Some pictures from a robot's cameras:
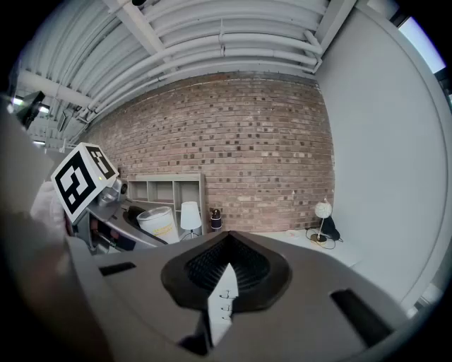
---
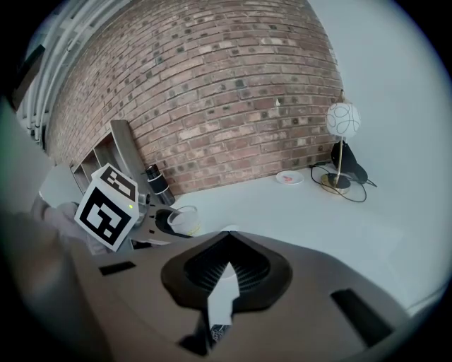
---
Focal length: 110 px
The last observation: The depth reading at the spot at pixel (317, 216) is 29.9 centimeters.
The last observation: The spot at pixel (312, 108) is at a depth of 43.2 centimeters.
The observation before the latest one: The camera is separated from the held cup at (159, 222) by 12.7 centimeters.
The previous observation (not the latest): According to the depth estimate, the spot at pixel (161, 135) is 102.3 centimeters from the camera.
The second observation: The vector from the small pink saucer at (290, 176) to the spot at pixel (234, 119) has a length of 42.4 centimeters.
